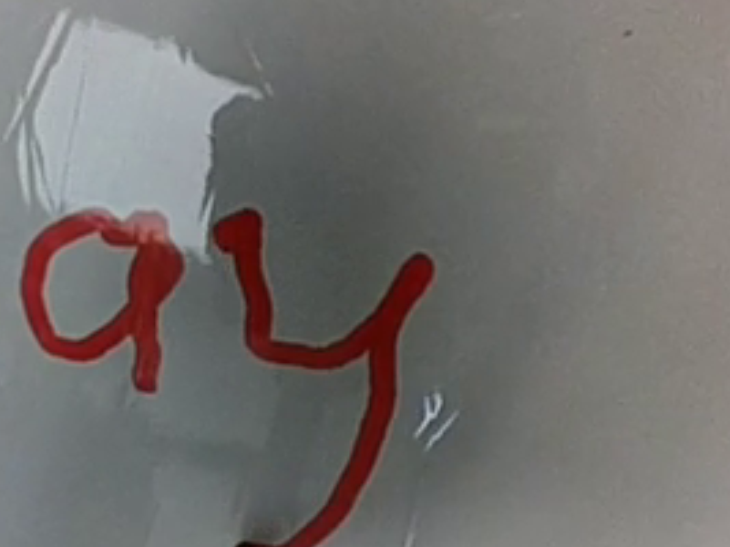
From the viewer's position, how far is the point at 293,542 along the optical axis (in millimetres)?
147

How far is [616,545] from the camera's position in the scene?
14.6 centimetres

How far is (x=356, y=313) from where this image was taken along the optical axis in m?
0.13

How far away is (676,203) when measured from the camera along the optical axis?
0.415ft

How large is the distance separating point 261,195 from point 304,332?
0.02m

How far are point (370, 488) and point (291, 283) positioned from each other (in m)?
0.04

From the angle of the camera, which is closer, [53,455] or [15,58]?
[15,58]

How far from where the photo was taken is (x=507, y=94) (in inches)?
4.82

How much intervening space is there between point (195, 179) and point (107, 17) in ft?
0.08

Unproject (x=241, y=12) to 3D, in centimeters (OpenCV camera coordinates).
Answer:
(-1.5, -3.4, 11.9)

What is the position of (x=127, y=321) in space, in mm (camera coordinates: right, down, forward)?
(-35, 7, 135)

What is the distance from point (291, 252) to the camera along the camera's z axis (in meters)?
0.13

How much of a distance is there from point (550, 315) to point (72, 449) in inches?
3.03

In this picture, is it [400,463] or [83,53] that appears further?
[400,463]

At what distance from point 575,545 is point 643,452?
0.02 m

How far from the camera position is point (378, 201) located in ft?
0.42

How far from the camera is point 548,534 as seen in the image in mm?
146

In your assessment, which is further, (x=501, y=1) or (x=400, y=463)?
(x=400, y=463)

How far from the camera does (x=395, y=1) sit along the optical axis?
0.12 metres

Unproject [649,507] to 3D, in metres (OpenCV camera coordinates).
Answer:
(0.046, 0.036, 0.144)

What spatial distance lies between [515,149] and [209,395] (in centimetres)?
5.8
